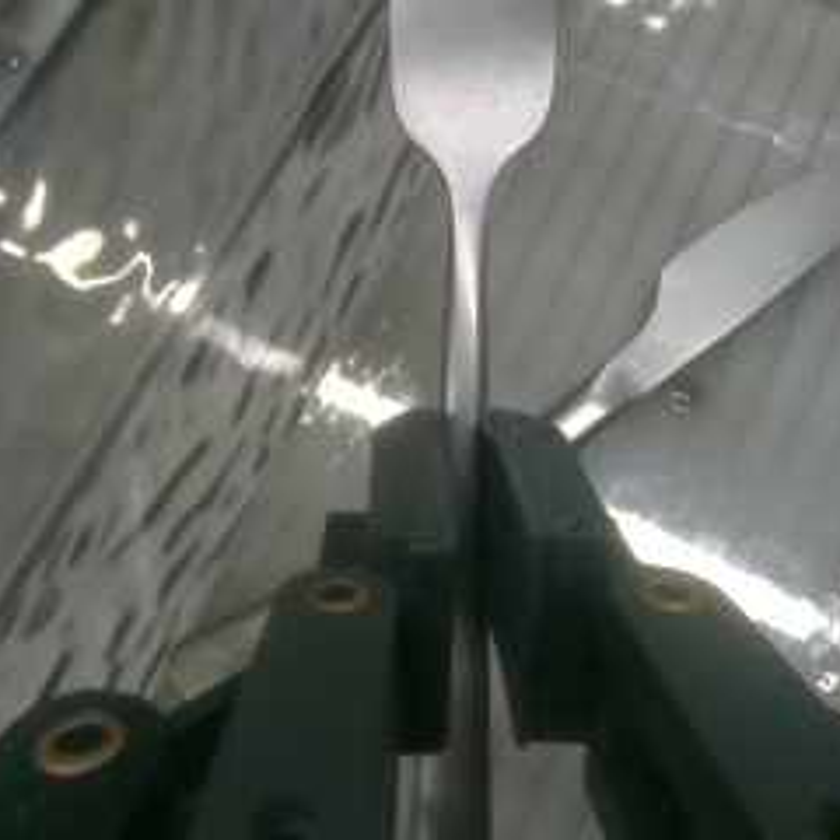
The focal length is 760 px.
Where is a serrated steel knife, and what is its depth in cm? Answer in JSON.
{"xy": [806, 229], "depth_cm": 17.6}
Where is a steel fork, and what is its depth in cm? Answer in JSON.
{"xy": [470, 106], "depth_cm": 9.2}
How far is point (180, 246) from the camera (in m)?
0.166
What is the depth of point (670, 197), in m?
0.184
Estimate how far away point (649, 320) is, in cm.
17.0
